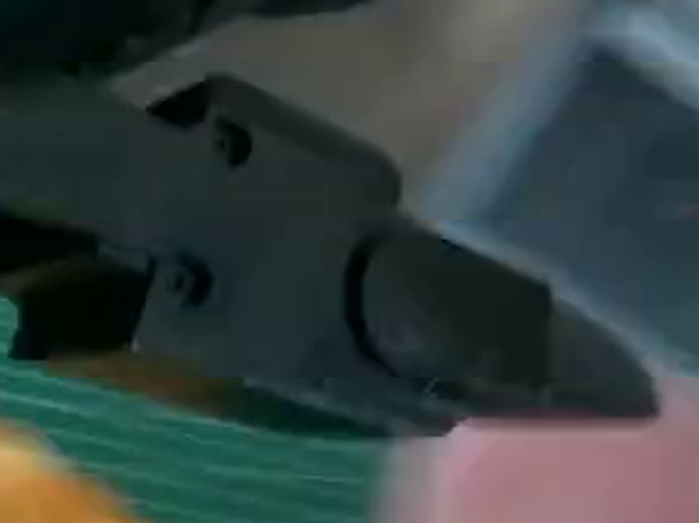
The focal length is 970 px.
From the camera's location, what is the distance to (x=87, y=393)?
0.364m

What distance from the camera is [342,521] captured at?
370 mm

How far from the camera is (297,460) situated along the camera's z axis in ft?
1.250

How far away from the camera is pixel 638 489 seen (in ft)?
1.126

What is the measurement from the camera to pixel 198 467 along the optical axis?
36.2cm

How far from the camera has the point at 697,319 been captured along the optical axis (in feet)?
4.760

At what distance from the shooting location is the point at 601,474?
340 mm
